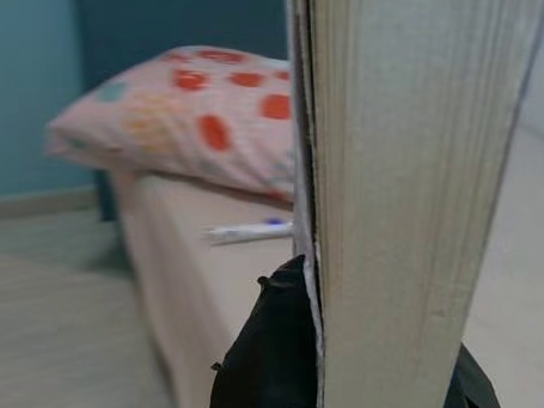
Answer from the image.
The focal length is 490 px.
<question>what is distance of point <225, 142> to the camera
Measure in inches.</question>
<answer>28.9 inches</answer>
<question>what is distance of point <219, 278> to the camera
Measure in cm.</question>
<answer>63.3 centimetres</answer>
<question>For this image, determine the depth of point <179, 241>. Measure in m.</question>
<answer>0.717 metres</answer>
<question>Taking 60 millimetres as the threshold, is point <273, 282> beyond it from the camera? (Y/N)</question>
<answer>Y</answer>
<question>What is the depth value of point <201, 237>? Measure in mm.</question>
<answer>708 millimetres</answer>
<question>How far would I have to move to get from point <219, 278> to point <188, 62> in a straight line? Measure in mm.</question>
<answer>415 millimetres</answer>
